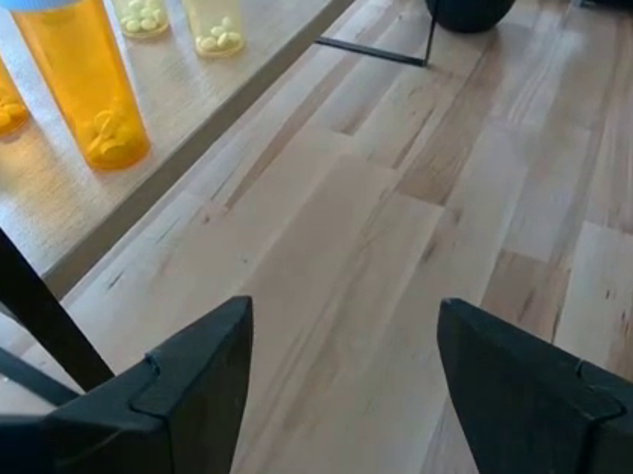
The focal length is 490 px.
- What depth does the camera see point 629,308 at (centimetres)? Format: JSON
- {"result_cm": 29.2}
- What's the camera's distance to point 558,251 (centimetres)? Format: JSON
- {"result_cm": 32.1}
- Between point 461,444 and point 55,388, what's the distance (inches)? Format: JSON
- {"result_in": 8.6}
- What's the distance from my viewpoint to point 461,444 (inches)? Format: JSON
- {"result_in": 9.7}
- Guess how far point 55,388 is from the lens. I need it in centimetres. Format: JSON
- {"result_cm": 26.7}
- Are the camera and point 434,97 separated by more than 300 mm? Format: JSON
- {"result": true}
